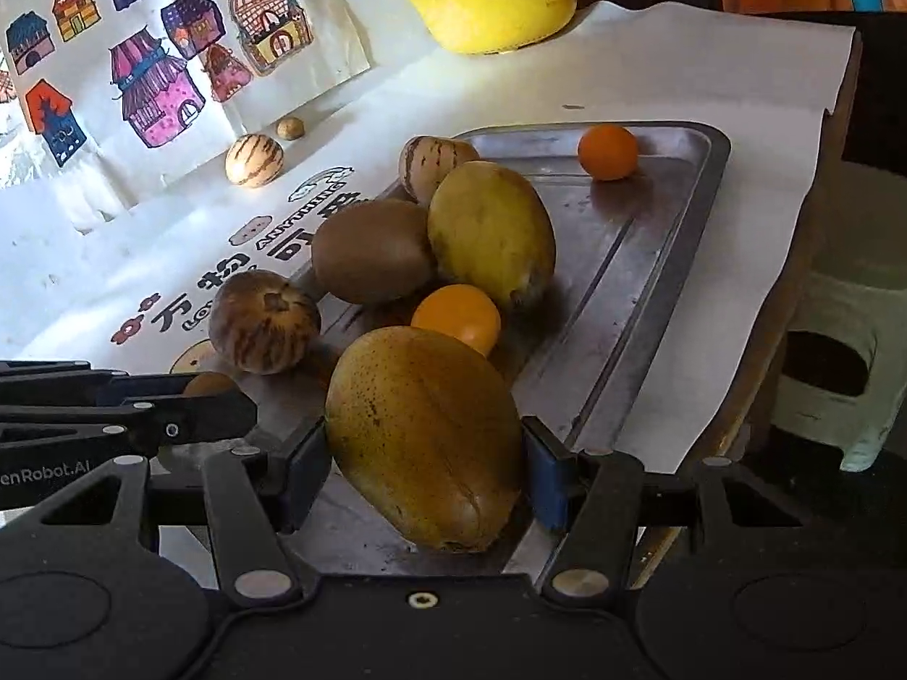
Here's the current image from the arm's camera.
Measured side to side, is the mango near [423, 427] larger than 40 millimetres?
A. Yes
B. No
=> A.
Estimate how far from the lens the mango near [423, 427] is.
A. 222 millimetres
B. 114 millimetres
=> B.
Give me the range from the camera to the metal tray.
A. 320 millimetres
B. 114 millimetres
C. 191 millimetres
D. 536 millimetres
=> C.
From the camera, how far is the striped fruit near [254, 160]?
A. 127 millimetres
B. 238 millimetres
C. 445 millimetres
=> C.
